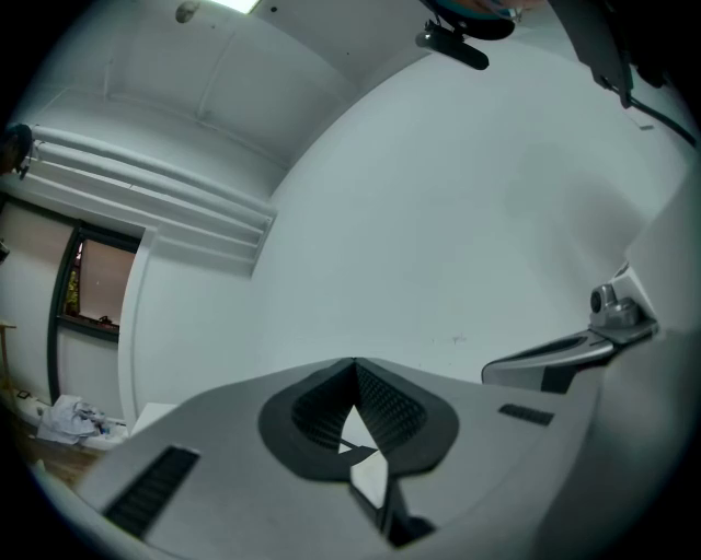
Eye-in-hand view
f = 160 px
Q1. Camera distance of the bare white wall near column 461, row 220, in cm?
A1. 31.5 cm

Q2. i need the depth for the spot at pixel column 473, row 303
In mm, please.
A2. 272 mm

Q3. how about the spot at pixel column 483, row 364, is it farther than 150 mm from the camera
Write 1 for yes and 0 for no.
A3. 1

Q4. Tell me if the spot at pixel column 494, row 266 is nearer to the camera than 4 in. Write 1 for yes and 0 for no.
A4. 0

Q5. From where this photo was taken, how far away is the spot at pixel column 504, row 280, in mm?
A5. 240 mm

